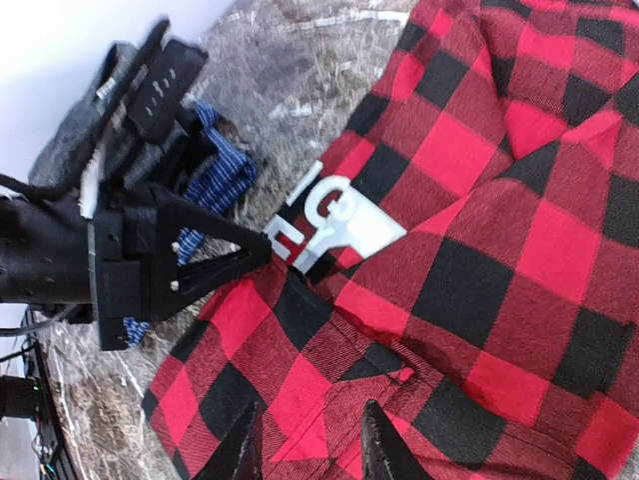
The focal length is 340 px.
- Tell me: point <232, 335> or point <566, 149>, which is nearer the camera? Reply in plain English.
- Point <566, 149> is closer to the camera.
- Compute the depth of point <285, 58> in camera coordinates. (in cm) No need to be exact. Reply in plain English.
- Depth: 31 centimeters.
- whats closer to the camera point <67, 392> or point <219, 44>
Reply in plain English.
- Point <67, 392> is nearer.
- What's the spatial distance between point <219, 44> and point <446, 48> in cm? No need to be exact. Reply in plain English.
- Approximately 34 centimeters.
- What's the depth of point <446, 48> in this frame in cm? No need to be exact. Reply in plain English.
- About 18 centimeters.
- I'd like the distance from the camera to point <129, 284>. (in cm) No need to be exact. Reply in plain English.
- Roughly 13 centimeters from the viewpoint.
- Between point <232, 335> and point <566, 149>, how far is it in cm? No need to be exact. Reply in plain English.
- Roughly 22 centimeters in a straight line.
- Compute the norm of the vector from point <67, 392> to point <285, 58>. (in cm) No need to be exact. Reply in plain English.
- They're about 47 centimeters apart.
